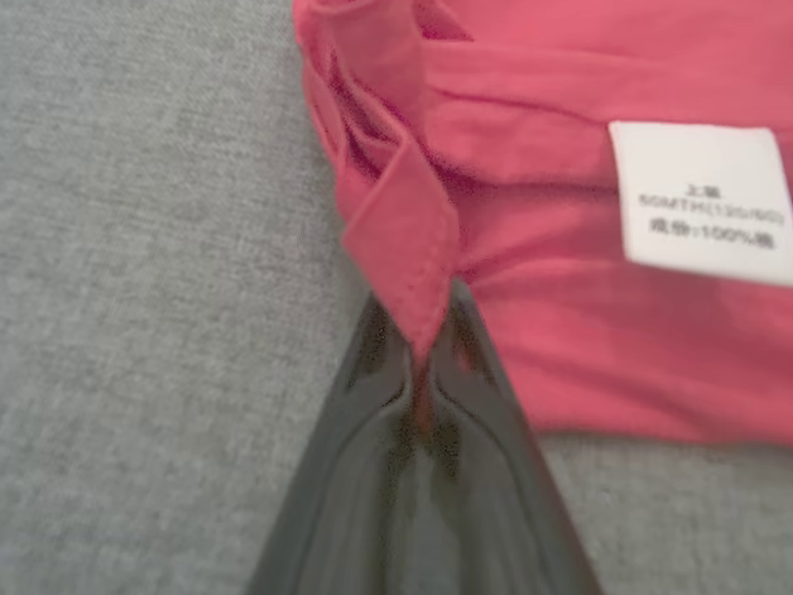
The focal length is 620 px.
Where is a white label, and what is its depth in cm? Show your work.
Position in the image: (706, 206)
Endpoints: (621, 199), (791, 208)
Apparent span = sqrt((791 - 621)^2 + (208 - 199)^2) = 170 px
Actual span: about 2.7 cm
Distance = focal length * actual span / apparent span = 620 * 2.7 / 170 = 9.8 cm
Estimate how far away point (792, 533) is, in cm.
9.1
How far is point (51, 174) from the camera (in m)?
0.098
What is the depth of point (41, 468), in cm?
7.8
